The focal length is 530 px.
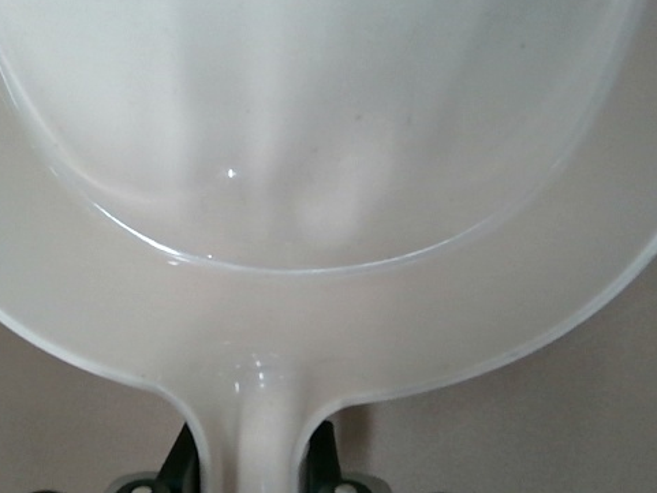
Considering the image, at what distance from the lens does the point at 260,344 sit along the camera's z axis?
0.507 feet

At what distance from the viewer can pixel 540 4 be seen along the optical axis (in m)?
0.155

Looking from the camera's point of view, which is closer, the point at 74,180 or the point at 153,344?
the point at 153,344

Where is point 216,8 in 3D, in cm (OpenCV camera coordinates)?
(-3.4, -7.1, 15.9)

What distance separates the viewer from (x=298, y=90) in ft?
0.540

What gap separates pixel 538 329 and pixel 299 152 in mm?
87

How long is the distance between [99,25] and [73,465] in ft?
0.588

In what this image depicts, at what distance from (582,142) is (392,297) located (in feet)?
0.231

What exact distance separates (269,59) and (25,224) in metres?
0.088

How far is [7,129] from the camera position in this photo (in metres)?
0.155

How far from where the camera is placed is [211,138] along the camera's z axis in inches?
6.65

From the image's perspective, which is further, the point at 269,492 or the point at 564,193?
the point at 564,193

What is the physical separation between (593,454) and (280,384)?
12.8cm

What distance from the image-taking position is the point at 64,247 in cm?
15.4

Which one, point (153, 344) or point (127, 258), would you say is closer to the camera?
point (153, 344)

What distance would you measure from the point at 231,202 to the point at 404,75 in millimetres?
67

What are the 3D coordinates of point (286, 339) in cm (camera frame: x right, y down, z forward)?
(-1.3, 2.8, 15.7)

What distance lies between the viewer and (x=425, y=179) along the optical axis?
0.557 ft

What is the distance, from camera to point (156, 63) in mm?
163

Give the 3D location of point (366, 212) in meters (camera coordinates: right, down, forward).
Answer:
(0.012, -0.011, 0.174)

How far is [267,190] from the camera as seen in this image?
6.82 inches
